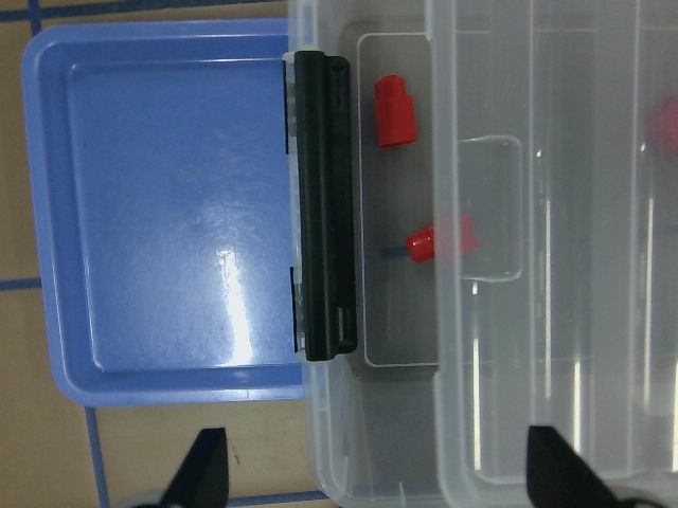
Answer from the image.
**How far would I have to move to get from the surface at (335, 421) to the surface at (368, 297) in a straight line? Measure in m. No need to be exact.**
Around 0.17 metres, point to point.

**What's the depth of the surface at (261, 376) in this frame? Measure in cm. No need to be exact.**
Depth: 46 centimetres.

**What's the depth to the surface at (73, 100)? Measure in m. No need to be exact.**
It's roughly 0.44 metres from the lens.

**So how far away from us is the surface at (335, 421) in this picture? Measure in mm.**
Roughly 307 millimetres from the viewpoint.

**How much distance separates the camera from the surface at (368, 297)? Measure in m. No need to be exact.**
That's 0.47 metres.

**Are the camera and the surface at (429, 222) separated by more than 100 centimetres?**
No

